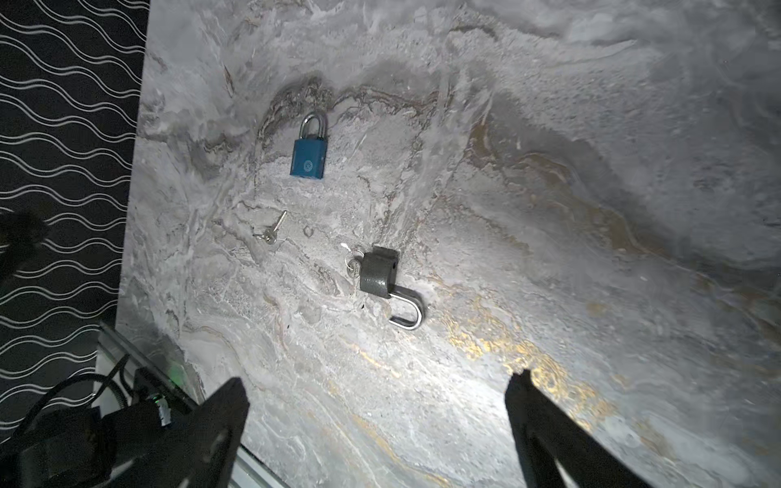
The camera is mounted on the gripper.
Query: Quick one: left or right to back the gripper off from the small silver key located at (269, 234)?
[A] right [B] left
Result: A
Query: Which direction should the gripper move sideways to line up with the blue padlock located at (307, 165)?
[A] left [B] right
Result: A
